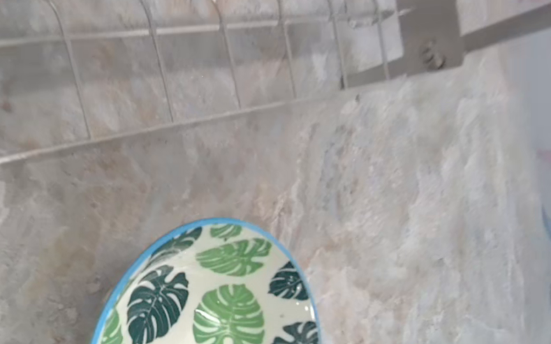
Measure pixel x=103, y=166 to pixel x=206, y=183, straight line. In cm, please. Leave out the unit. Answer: 6.4
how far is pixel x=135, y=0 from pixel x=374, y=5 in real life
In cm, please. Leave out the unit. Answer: 20.0
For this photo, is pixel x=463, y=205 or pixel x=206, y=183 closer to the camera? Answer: pixel x=206, y=183
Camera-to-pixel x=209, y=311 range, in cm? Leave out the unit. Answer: 23.7
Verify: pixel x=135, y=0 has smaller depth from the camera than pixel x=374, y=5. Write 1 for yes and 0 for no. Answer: 1
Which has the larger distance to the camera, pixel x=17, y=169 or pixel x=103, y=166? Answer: pixel x=103, y=166
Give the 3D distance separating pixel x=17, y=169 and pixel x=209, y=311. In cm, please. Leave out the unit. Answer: 11.6
